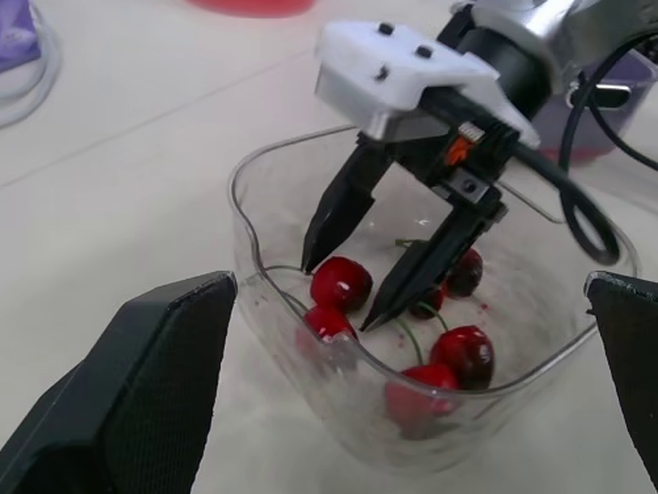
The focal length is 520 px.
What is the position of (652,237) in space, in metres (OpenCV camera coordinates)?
(0.229, -0.007, 0.349)

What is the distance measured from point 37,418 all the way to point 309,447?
166 millimetres

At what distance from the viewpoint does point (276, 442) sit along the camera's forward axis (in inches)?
8.33

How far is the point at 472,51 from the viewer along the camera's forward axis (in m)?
0.22

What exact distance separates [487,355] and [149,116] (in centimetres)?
29.8

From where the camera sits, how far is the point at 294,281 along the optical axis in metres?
0.28

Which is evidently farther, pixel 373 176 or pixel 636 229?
pixel 636 229

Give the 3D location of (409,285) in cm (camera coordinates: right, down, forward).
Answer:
(3.6, 1.8, 23.2)

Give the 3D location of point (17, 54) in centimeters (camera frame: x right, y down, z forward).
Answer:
(-23.8, -14.8, 41.1)

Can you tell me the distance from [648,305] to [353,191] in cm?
18.7

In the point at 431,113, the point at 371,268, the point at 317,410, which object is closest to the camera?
the point at 431,113

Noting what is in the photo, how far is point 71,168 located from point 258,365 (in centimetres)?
19.3

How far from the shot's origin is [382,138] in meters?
0.17

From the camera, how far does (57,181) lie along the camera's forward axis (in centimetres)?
32.4

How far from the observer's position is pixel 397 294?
236 millimetres

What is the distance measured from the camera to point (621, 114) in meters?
0.39

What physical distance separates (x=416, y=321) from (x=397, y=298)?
0.04m

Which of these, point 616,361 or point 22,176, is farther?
point 22,176

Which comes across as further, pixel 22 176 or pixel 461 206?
pixel 22 176

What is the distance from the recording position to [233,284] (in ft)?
0.34

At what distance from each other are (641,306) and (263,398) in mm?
175

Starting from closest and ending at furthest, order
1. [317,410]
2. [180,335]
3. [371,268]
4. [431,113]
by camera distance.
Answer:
1. [180,335]
2. [431,113]
3. [317,410]
4. [371,268]

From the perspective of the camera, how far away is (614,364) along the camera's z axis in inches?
3.54
